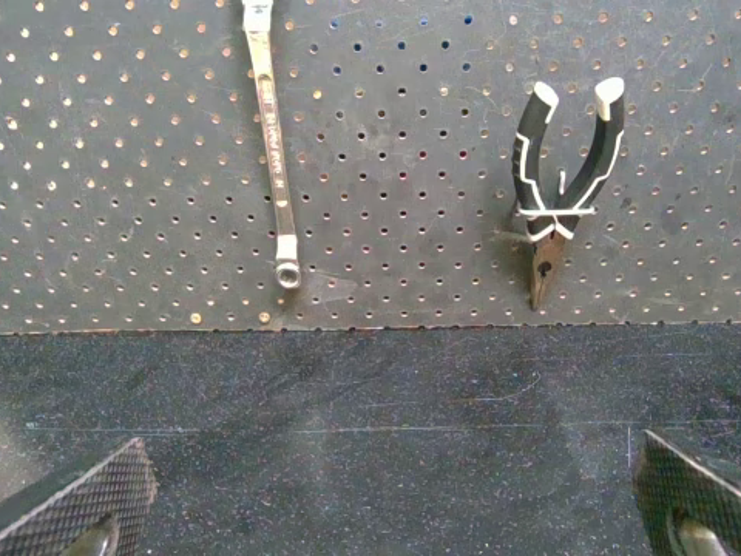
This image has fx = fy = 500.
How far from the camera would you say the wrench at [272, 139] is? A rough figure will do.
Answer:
About 12 inches
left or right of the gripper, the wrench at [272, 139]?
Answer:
Left
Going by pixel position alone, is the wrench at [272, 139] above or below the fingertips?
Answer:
Above
